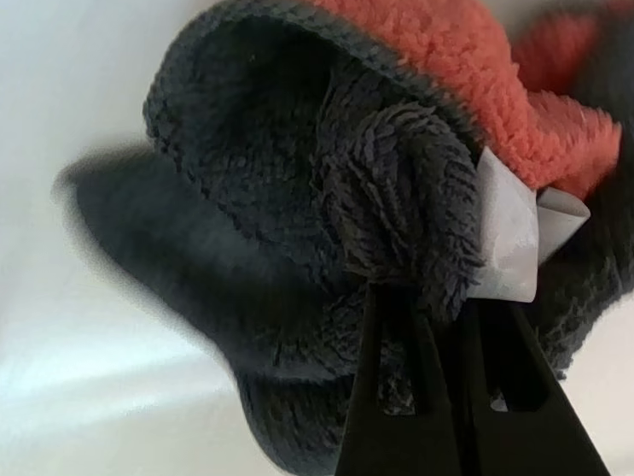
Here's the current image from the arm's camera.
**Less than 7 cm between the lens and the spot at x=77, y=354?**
No.

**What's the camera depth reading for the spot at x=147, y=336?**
16.4 cm.

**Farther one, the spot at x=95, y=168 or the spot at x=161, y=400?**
The spot at x=161, y=400.

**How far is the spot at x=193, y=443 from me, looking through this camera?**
18.0 cm.

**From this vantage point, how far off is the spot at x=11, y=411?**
17.1 cm.

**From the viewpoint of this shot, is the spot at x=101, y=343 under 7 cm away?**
No.

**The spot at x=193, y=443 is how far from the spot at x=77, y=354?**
4.6 cm.

